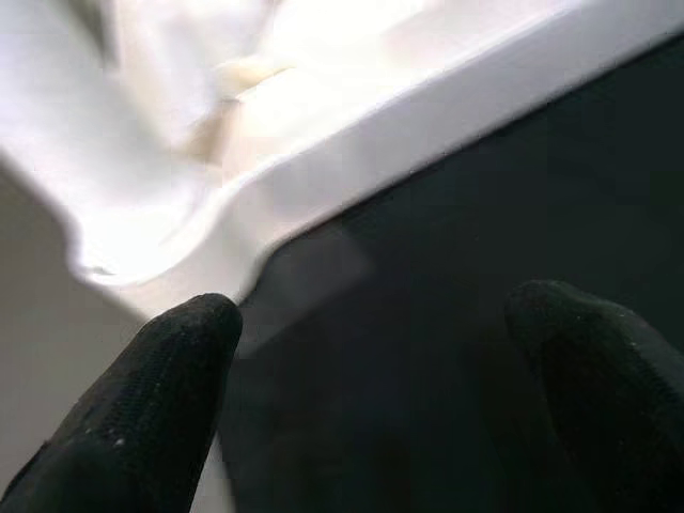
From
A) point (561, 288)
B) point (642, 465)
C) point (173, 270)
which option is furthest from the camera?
point (173, 270)

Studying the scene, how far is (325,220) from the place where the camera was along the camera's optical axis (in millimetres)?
196

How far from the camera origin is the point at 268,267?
0.199 meters

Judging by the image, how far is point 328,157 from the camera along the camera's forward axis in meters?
0.172

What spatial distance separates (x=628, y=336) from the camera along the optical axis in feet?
0.220

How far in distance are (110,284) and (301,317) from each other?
0.071 metres

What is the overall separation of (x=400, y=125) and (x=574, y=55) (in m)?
0.087

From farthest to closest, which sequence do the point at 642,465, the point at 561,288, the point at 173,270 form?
the point at 173,270, the point at 561,288, the point at 642,465

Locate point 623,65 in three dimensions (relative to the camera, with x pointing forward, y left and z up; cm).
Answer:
(19.8, -12.5, 8.8)

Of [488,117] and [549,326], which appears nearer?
[549,326]

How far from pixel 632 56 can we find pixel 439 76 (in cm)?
10.2

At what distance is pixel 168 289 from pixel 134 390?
93mm

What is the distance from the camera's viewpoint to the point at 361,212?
0.654 ft

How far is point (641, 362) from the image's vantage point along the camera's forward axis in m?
0.063

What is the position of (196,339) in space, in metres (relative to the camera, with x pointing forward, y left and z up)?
(0.078, 0.027, -0.014)

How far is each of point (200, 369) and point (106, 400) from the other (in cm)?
1.7

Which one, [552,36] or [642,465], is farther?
[552,36]

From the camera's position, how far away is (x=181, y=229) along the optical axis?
15.8 cm

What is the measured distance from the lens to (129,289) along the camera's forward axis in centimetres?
14.5

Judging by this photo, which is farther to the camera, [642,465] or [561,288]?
[561,288]

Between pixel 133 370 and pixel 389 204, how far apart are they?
0.145 m

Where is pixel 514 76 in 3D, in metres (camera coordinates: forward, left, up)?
(0.183, -0.070, 0.076)

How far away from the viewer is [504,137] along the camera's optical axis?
0.197m
